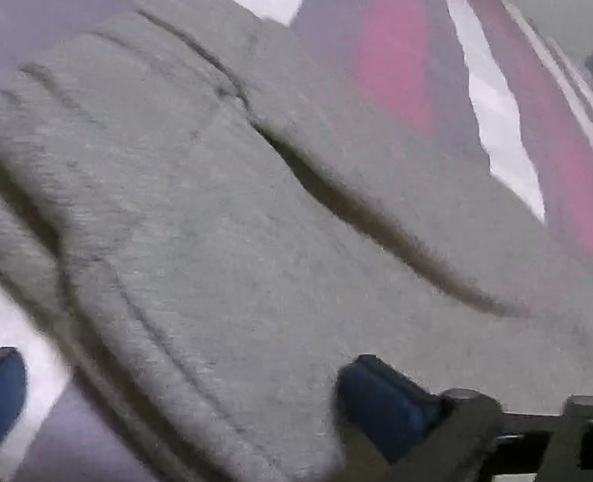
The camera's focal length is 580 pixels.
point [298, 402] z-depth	12.8 centimeters
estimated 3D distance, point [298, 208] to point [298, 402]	6.3 centimeters
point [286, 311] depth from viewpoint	14.3 centimeters
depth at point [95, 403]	12.6 centimeters
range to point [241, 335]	12.9 centimeters
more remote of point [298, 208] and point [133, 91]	point [298, 208]
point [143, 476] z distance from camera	12.2 centimeters
